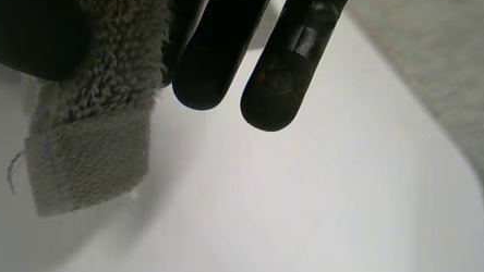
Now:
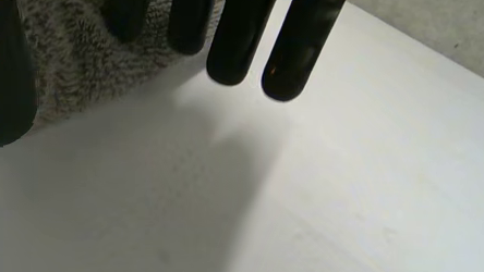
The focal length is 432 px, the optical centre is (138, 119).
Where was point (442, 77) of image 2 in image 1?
[349, 51]
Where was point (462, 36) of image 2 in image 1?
[385, 20]
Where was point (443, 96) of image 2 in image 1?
[340, 66]
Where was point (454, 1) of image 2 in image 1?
out of view
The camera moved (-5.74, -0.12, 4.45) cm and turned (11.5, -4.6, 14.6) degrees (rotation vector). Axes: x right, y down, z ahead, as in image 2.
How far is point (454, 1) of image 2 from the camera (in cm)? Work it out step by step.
In image 1: out of view, so can't triangulate
Depth ≈ 54.6 cm
